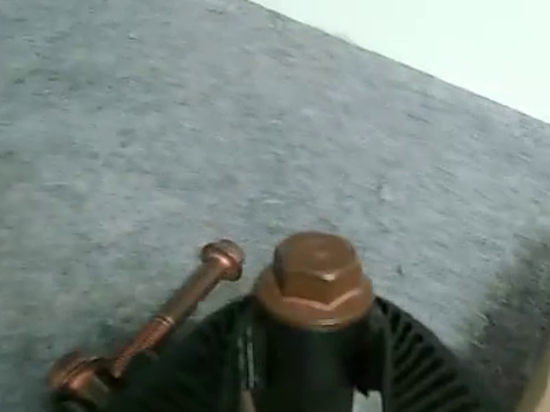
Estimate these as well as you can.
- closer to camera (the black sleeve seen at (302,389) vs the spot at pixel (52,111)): The black sleeve seen at (302,389).
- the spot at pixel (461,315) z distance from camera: 0.27 metres.
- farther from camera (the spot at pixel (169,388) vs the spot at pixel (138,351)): The spot at pixel (138,351).
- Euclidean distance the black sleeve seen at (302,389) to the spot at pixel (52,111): 0.27 metres.
